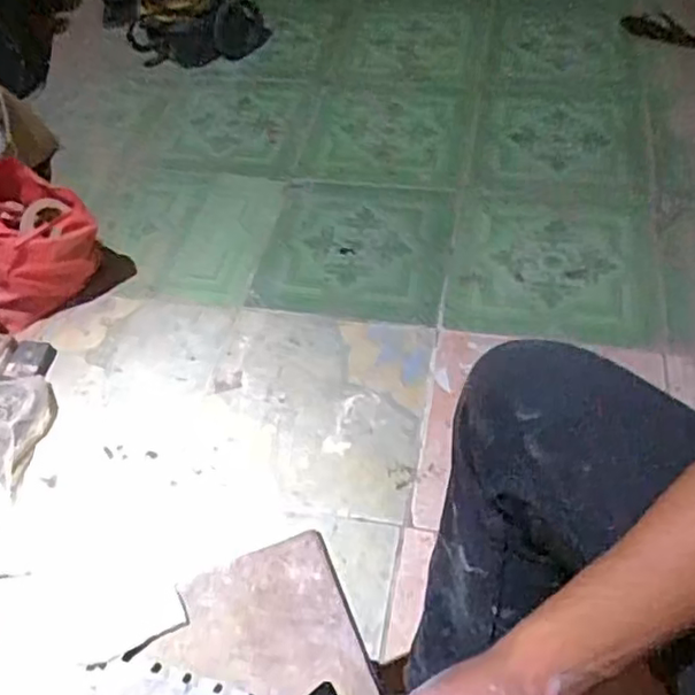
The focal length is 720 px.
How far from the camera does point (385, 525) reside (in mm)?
1120

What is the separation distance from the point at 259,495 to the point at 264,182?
785 mm

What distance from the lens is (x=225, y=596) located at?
0.665 meters

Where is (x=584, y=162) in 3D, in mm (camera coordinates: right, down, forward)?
(527, -413, 1603)

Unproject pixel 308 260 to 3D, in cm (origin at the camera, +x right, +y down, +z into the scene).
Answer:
(-8.2, -18.3, 149.3)

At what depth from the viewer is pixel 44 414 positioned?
1.232 metres

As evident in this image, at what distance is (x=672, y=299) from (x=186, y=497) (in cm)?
97.4

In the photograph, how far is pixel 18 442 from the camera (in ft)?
3.938

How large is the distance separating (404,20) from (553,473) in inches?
65.58

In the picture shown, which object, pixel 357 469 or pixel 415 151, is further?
pixel 415 151

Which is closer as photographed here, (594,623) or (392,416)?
(594,623)

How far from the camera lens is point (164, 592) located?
3.514 feet

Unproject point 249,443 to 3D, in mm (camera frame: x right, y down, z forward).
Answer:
(-167, 165, 1224)

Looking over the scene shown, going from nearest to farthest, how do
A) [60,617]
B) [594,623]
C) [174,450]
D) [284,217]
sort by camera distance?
[594,623] < [60,617] < [174,450] < [284,217]

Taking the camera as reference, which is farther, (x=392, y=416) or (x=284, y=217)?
(x=284, y=217)

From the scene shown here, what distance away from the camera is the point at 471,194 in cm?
152.4

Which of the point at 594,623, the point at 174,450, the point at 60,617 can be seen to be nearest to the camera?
the point at 594,623

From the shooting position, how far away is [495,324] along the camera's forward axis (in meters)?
1.340

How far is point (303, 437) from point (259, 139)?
0.817m

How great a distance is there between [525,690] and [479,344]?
0.936m

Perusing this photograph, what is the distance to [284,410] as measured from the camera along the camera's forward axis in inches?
49.65

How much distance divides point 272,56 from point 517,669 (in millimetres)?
1847

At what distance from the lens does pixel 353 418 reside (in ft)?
4.060
